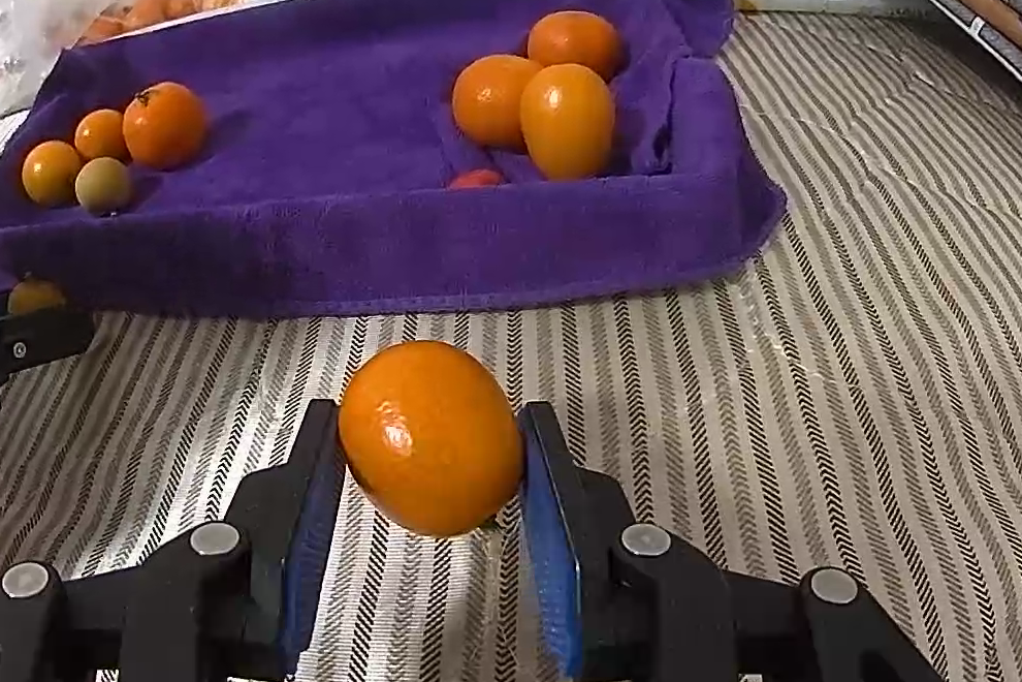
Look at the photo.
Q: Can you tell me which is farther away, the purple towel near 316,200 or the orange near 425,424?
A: the purple towel
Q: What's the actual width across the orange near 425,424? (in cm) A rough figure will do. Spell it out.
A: three centimetres
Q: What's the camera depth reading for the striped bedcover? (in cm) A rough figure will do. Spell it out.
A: thirteen centimetres
